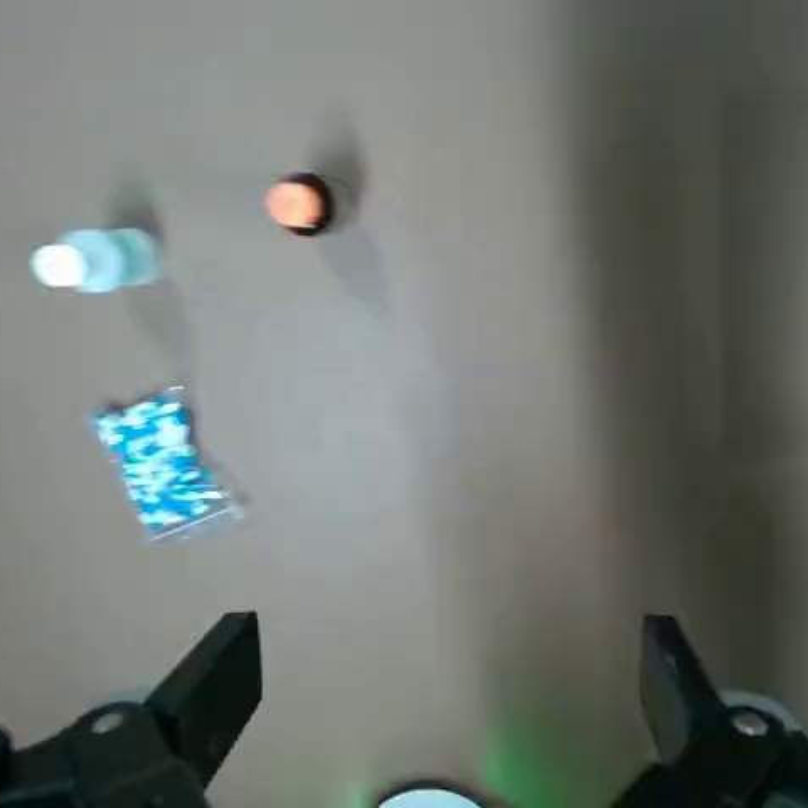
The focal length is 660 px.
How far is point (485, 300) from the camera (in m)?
0.570
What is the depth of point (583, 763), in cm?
70.1
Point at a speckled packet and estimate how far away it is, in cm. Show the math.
Pixel: (177, 497)
Edges: (134, 402), (196, 527)
Size in pixels = √((196 - 134)² + (527 - 402)²) = 140 px
True size ≈ 13.1 cm
Depth = focal length · true size / size in pixels = 660 · 13.1 / 140 = 61.8 cm
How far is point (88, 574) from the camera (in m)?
0.641
